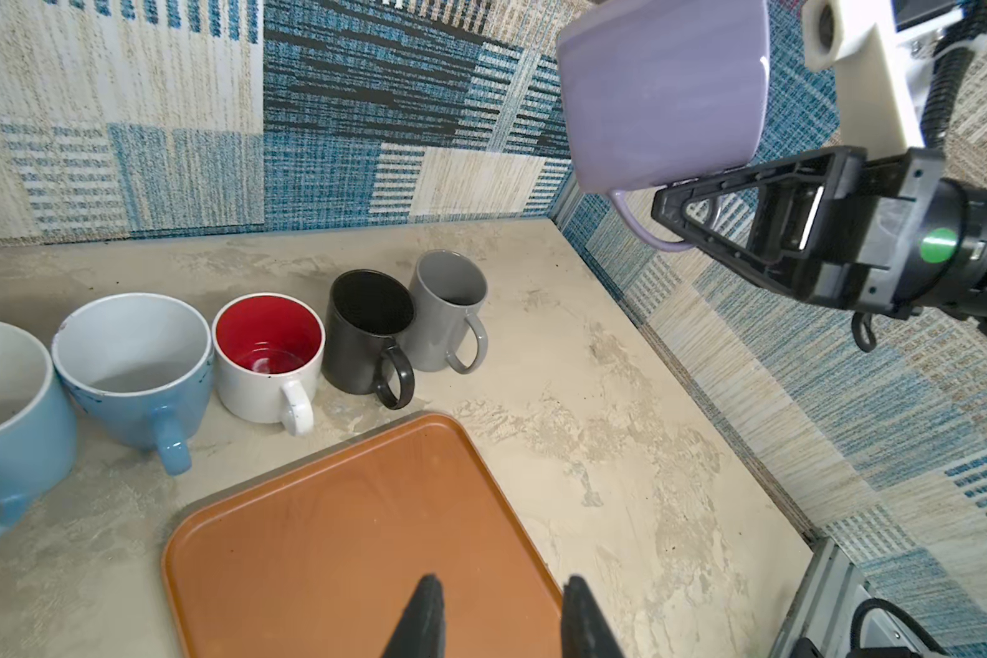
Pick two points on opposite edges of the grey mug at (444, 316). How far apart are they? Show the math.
True size ≈ 12.8 cm
Opposite edges: (442, 368), (448, 251)
Size in the image = √((448 - 442)² + (368 - 251)²) = 117 px
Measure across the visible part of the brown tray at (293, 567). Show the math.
True size ≈ 31.2 cm
Opposite edges: (167, 590), (551, 578)
Size in the image = √((551 - 167)² + (590 - 578)²) = 384 px
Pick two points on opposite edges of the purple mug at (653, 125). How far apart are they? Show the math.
True size ≈ 9.0 cm
Opposite edges: (566, 125), (762, 125)
Size in the image = 762 - 566 = 196 px
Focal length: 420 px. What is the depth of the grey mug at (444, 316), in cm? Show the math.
Depth = focal length × true size / size in the image = 420 × 12.8 / 117 = 45.9 cm
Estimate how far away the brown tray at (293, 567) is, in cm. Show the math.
Depth = focal length × true size / size in the image = 420 × 31.2 / 384 = 34.1 cm
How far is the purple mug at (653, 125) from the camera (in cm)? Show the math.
Depth = focal length × true size / size in the image = 420 × 9.0 / 196 = 19.3 cm
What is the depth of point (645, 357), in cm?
72.7
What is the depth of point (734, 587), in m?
0.530
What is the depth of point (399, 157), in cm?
58.7
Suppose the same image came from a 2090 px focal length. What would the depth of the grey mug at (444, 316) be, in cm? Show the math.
Depth = focal length × true size / size in the image = 2090 × 12.8 / 117 = 228.6 cm
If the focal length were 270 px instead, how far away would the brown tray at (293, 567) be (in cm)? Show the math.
Depth = focal length × true size / size in the image = 270 × 31.2 / 384 = 21.9 cm
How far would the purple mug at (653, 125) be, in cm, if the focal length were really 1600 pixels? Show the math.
Depth = focal length × true size / size in the image = 1600 × 9.0 / 196 = 73.5 cm
